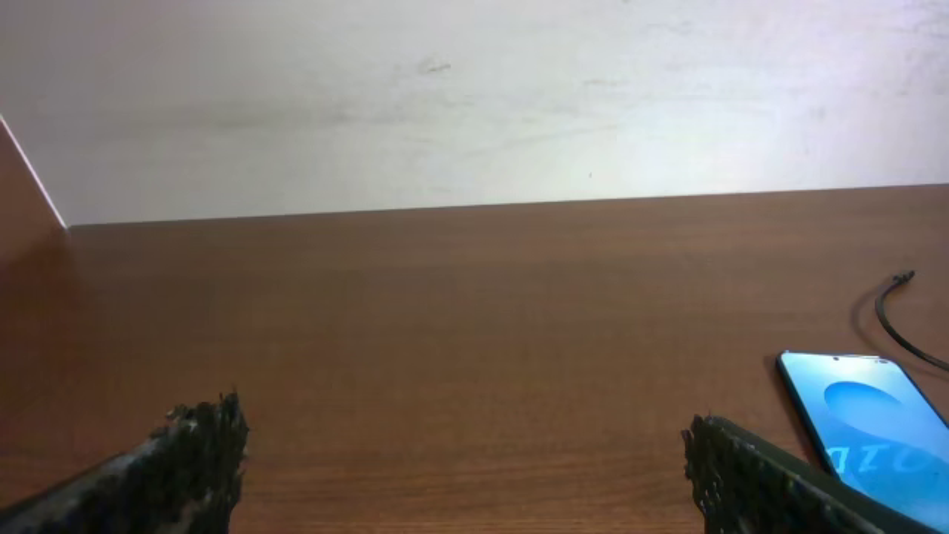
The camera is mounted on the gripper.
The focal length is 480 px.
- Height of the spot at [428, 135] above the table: 95 millimetres
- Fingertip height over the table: 175 millimetres
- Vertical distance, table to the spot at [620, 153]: 59 millimetres
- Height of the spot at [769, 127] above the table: 83 millimetres
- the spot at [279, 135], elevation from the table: 105 millimetres
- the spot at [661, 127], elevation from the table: 89 millimetres
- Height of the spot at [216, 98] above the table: 152 millimetres
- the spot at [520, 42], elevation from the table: 191 millimetres
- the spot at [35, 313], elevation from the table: 0 millimetres
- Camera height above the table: 253 millimetres
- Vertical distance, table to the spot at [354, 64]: 179 millimetres
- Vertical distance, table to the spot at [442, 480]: 0 millimetres
